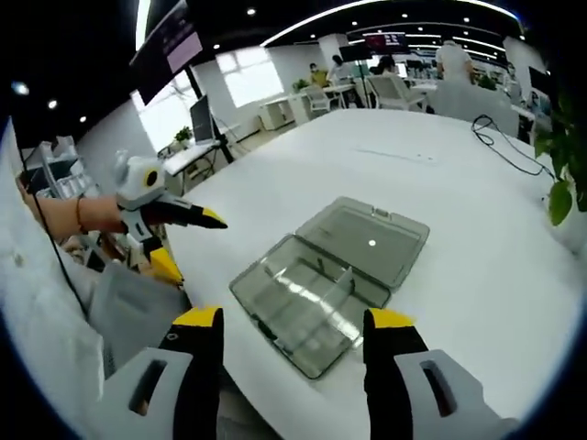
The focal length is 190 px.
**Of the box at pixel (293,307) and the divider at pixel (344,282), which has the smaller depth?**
The divider

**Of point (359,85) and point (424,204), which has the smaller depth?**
Point (424,204)

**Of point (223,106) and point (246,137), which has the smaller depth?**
Point (223,106)

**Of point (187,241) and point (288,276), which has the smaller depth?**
Point (288,276)

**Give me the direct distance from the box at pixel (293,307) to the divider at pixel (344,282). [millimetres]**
78 millimeters

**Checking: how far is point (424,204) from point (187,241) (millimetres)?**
532 millimeters

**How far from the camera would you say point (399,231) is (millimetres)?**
248 millimeters

